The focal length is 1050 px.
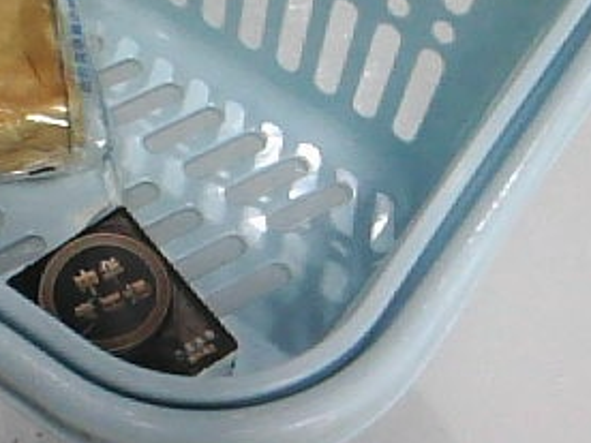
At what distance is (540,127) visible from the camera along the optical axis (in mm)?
251

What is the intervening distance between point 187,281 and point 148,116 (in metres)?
0.081

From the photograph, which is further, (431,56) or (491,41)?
(431,56)

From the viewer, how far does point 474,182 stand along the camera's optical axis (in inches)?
9.61

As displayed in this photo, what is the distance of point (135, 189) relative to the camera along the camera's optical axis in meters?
0.434

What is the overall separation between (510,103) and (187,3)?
8.87 inches

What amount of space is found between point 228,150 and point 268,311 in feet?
0.249

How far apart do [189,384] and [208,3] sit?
10.21 inches

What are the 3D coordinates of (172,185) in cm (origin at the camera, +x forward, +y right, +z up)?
(43.7, -5.1, 1.5)

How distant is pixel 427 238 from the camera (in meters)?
0.236

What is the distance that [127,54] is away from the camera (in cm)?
46.6

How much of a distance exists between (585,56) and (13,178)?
24.2 centimetres

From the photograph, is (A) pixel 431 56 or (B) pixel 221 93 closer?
(A) pixel 431 56

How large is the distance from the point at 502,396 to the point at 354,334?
0.212m

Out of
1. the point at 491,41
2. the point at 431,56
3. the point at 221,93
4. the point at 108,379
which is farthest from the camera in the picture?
the point at 221,93

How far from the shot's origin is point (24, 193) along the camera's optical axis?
428 mm

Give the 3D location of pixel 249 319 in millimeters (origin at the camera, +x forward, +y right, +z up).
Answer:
(412, -18, -39)

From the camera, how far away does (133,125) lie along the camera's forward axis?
450mm

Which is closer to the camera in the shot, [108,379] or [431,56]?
[108,379]

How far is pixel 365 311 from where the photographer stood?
0.226m

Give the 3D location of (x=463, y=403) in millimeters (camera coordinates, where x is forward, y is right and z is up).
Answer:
(415, 65, -71)

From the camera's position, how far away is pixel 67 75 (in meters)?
0.401

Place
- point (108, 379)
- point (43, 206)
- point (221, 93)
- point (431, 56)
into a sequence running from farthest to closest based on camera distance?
point (221, 93), point (43, 206), point (431, 56), point (108, 379)
